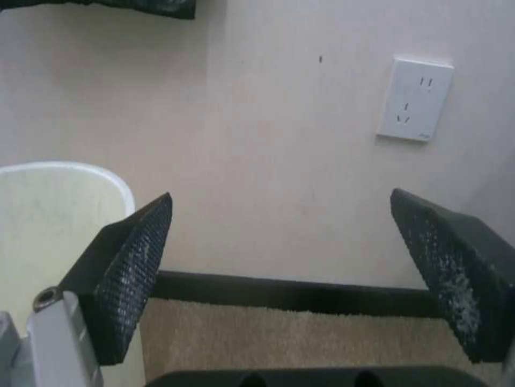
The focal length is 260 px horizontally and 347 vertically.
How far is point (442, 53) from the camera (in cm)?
37.2
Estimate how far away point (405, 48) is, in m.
0.37
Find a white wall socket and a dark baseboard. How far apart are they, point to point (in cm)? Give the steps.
White wall socket: at (413, 99), depth ≈ 39.5 cm
Dark baseboard: at (300, 295), depth ≈ 55.0 cm
Offset across the image ≈ 30.8 cm
Depth offset = 55.0 - 39.5 = 15.5 cm
Total distance = √(offset across the image² + depth offset²) = √(30.8² + 15.5²) = 34.5 cm
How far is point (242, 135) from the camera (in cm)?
42.9
